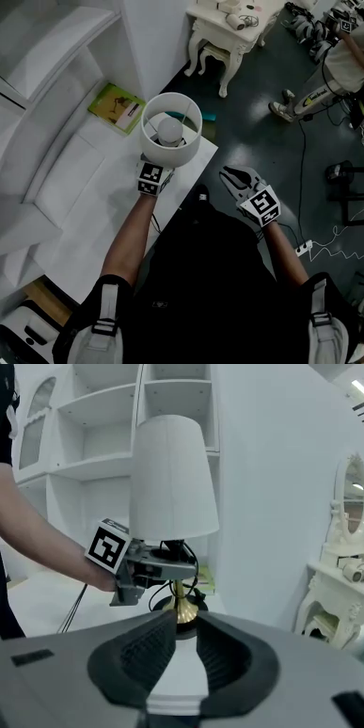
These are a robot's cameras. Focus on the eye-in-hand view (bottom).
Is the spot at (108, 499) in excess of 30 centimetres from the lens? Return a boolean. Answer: true
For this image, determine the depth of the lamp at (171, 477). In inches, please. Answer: 7.2
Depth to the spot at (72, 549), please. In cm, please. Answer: 22.8
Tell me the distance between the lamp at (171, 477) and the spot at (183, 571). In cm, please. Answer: 15.0
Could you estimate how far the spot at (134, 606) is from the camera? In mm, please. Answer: 452
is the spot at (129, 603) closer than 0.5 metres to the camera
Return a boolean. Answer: true
